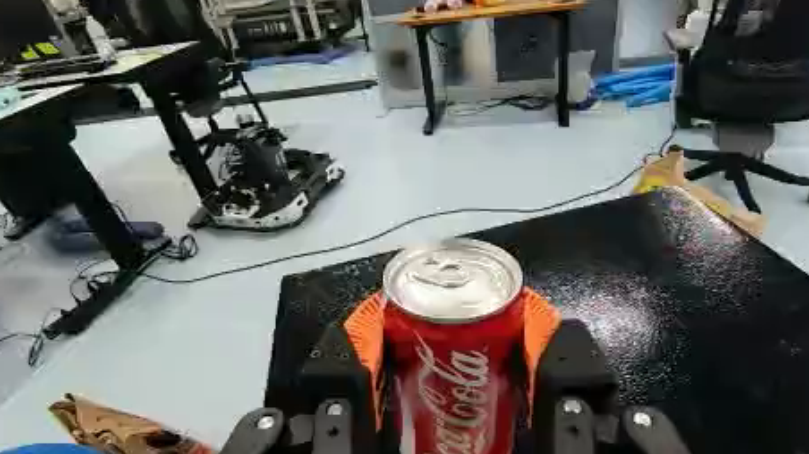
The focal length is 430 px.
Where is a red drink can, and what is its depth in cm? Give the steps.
Pixel: (459, 438)
Endpoints: (394, 365), (512, 365)
Size in the image = 512 - 394 = 118 px
Physical size ≈ 4.2 cm
Distance from the camera = focal length × physical size / size in the image = 430 × 4.2 / 118 = 15.3 cm
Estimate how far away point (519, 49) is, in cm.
285.1
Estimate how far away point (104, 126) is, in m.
3.77
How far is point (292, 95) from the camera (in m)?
3.84
